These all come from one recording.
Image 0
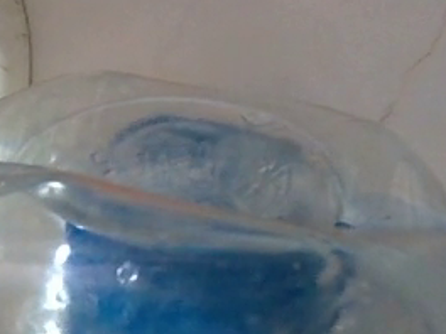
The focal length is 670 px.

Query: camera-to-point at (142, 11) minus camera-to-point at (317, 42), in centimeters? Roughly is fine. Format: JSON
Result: {"value_cm": 7}
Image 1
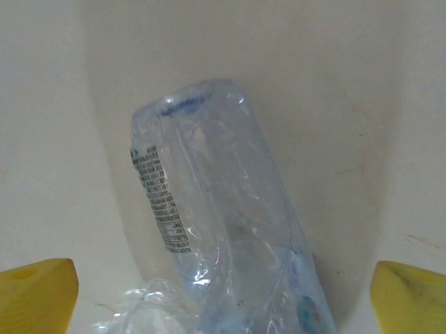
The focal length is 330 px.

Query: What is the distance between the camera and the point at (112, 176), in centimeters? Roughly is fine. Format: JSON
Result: {"value_cm": 19}
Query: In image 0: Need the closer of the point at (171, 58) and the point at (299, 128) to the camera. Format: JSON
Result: {"value": "point at (299, 128)"}
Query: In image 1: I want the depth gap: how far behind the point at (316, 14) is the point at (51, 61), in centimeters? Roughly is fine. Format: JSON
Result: {"value_cm": 4}
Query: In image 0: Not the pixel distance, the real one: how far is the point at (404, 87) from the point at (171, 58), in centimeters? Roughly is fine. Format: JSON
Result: {"value_cm": 12}
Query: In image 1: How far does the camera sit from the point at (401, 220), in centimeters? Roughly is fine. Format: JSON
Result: {"value_cm": 15}
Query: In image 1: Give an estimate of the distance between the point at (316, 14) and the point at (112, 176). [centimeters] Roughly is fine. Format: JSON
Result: {"value_cm": 13}
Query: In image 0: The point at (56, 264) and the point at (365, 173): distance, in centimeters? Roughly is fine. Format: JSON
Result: {"value_cm": 20}
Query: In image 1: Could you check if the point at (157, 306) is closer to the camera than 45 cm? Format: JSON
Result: {"value": true}
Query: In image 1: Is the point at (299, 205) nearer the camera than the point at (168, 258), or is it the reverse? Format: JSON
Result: {"value": "point at (299, 205)"}
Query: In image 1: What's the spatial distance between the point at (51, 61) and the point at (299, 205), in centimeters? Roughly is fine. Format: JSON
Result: {"value_cm": 15}
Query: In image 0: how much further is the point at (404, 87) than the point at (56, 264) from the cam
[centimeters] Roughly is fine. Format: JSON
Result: {"value_cm": 19}
